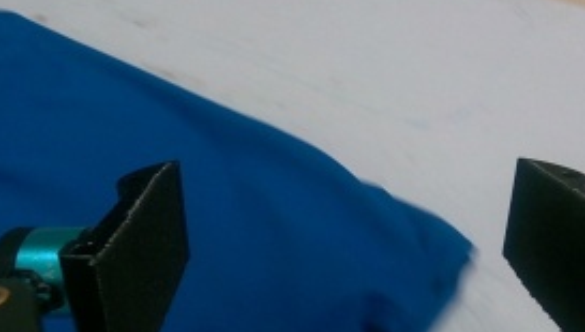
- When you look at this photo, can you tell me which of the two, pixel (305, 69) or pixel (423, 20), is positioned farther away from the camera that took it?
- pixel (423, 20)
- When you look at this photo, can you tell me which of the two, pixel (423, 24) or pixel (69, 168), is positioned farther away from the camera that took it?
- pixel (423, 24)
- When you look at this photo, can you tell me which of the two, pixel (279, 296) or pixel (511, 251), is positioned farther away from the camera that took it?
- pixel (279, 296)
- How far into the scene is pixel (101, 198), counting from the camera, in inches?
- 8.3 in
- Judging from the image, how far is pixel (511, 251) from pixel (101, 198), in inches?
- 6.8 in
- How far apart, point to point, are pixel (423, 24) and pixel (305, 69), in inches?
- 4.0 in
